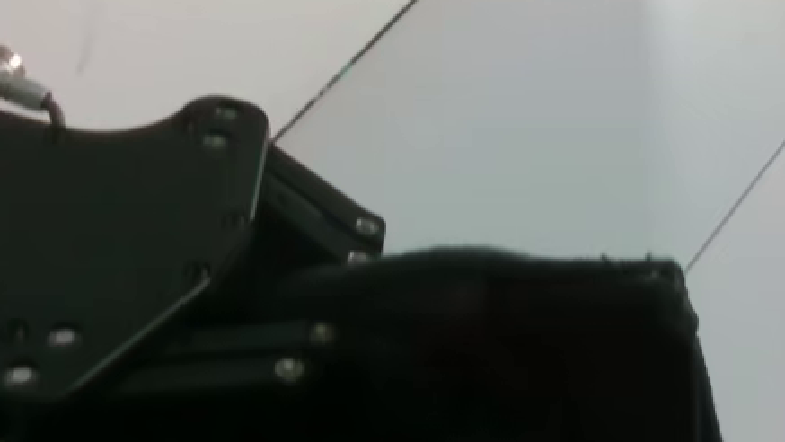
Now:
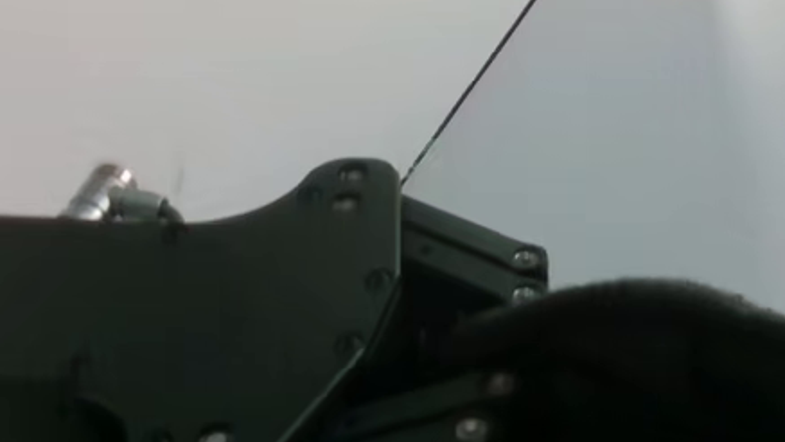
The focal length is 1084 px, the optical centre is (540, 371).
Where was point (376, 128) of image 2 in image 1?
[281, 50]
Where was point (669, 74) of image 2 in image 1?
[578, 49]
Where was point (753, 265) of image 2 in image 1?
[628, 247]
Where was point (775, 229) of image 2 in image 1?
[653, 217]
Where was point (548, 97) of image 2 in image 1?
[459, 51]
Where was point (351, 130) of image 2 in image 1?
[255, 48]
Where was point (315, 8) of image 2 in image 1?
out of view
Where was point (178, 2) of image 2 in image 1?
out of view
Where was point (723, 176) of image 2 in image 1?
[613, 158]
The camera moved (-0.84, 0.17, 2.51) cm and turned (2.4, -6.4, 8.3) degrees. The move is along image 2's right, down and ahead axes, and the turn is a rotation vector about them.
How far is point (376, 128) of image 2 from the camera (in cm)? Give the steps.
Match in image 1: (281, 50)
Lens distortion: small
Without the rotation = (281, 50) rotated by (-2.4, 6.4, -8.3) degrees = (369, 136)
Disparity in y = 136 − 128 = 8 px, too small to triangulate
Depth ≈ 89.1 cm
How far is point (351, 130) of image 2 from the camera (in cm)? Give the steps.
Match in image 1: (255, 48)
Lens distortion: small
Without the rotation = (255, 48) rotated by (-2.4, 6.4, -8.3) degrees = (345, 138)
Disparity in y = 138 − 130 = 8 px, too small to triangulate
Depth ≈ 87.2 cm
